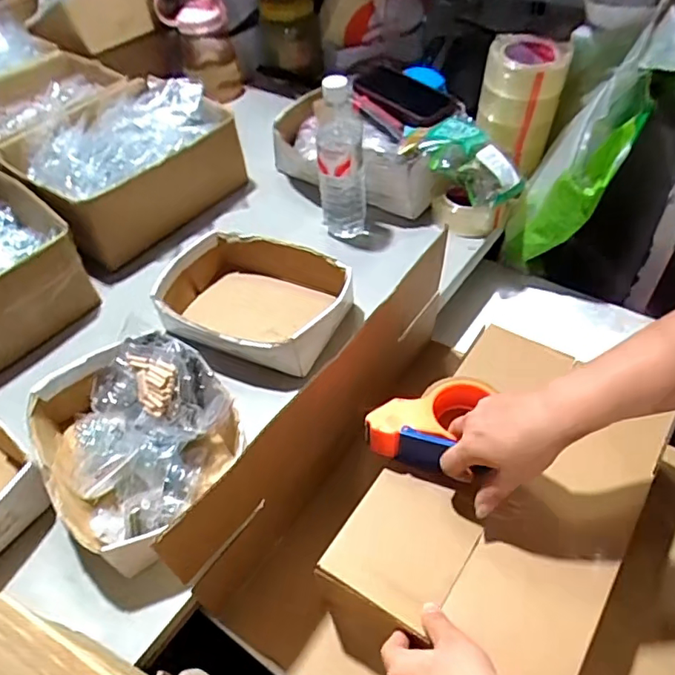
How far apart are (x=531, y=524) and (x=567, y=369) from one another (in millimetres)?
214

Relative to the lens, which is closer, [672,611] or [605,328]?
[672,611]

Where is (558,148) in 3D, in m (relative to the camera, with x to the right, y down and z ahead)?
(0.308, -0.261, 0.760)

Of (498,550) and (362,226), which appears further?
(362,226)

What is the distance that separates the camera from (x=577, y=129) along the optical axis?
74.3 centimetres

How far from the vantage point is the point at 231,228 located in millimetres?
995

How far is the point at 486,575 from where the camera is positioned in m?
0.481

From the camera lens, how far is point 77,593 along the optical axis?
52.3 cm

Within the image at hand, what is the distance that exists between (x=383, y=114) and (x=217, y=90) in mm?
747

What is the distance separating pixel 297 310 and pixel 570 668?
535mm

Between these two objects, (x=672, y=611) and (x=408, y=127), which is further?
(x=408, y=127)

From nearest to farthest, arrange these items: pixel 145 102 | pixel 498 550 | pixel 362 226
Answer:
pixel 498 550, pixel 362 226, pixel 145 102

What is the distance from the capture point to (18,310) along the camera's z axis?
734 millimetres

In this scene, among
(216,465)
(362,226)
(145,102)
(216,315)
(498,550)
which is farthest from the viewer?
(145,102)

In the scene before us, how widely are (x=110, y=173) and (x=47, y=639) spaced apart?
2.350ft

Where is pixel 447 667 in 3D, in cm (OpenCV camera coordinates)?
(8.2, 24.5, 38.4)

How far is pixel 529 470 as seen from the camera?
45.2 cm

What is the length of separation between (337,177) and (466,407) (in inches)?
16.03

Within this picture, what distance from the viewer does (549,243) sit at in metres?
0.814

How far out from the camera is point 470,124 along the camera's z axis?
85.2 centimetres

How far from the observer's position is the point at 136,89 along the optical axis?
107.4 centimetres

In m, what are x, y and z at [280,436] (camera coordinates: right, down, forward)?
(-0.057, 0.100, 0.536)

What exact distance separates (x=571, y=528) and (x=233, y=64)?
1324mm
